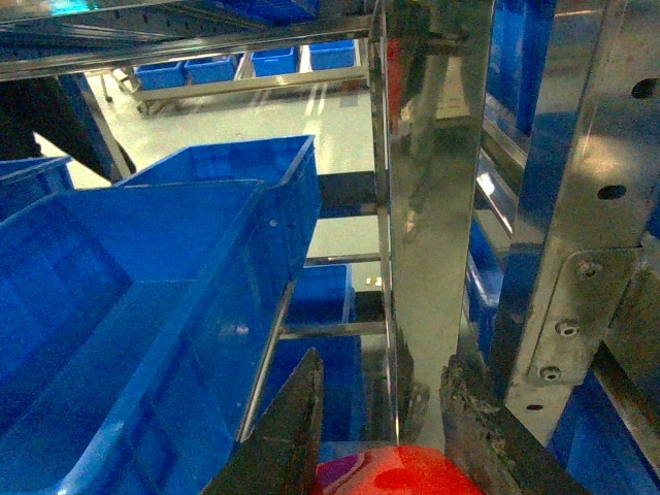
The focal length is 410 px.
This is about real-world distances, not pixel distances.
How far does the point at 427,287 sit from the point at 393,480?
0.473 feet

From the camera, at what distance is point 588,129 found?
0.19 m

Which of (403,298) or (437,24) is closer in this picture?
(437,24)

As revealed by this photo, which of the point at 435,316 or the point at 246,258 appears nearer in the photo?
the point at 435,316

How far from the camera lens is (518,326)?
0.945 feet

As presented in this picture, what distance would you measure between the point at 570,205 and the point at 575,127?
4.5cm

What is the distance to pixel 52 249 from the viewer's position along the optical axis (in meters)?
0.58

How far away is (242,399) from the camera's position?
0.44m

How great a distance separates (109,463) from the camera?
22.9 cm

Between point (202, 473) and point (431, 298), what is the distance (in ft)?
0.84

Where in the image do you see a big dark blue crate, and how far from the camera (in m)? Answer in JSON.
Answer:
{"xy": [125, 310], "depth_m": 0.611}

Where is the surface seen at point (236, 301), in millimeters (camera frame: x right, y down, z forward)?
(-103, 46, 435)

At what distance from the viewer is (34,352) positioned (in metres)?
0.55

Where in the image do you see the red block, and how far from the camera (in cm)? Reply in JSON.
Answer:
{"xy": [404, 473], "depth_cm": 7.5}

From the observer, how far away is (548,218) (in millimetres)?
228

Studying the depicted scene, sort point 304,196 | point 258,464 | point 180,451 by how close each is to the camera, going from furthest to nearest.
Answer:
1. point 304,196
2. point 180,451
3. point 258,464

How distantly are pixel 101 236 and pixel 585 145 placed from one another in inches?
25.33

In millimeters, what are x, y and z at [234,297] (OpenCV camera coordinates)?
(-103, 41, 427)

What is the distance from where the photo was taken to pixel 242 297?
1.492ft

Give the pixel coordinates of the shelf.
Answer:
(433, 206)
